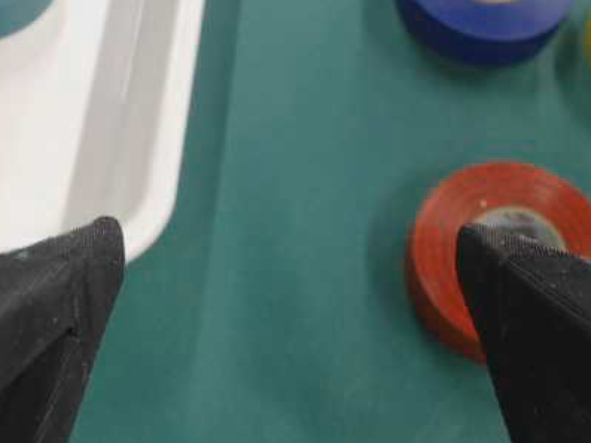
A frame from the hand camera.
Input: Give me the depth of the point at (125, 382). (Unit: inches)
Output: 12.4 inches
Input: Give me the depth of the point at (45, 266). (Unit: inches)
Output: 5.1 inches
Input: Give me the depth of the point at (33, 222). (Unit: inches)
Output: 13.2 inches
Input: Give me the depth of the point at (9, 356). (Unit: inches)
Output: 4.4 inches
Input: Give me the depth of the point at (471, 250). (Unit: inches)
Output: 6.2 inches
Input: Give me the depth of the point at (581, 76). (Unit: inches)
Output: 15.5 inches
